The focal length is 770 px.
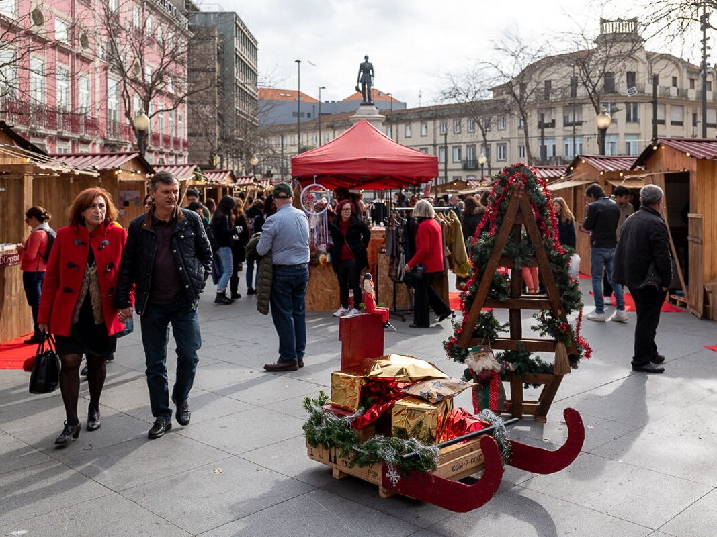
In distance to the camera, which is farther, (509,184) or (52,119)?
(52,119)

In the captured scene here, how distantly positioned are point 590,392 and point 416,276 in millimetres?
3890

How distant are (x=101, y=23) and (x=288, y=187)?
1146 inches

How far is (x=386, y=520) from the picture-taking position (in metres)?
4.03

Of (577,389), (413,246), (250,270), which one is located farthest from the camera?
(250,270)

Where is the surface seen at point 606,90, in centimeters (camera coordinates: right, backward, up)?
(2136, -6642, 1531)

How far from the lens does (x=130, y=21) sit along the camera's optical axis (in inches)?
1238

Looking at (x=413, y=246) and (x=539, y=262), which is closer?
(x=539, y=262)

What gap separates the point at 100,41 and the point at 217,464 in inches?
1149

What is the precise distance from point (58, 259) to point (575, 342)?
374 centimetres

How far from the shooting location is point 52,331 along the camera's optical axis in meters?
5.30

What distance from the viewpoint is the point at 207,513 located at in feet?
13.6

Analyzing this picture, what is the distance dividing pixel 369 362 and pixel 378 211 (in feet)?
36.9

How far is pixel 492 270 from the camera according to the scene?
5.45 m

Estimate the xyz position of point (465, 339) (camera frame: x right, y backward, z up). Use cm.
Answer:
(77, -559, -52)

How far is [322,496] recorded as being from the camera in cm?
436

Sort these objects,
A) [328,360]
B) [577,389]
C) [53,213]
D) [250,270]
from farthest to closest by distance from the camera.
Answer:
[53,213]
[250,270]
[328,360]
[577,389]

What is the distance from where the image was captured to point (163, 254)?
5463 millimetres

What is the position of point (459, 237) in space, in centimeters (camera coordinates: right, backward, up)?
(149, -1137, 45)

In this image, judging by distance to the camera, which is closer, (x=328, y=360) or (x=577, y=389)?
(x=577, y=389)

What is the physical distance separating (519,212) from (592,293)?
319 inches

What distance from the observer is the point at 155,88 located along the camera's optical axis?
28.7m

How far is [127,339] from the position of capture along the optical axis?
31.4ft
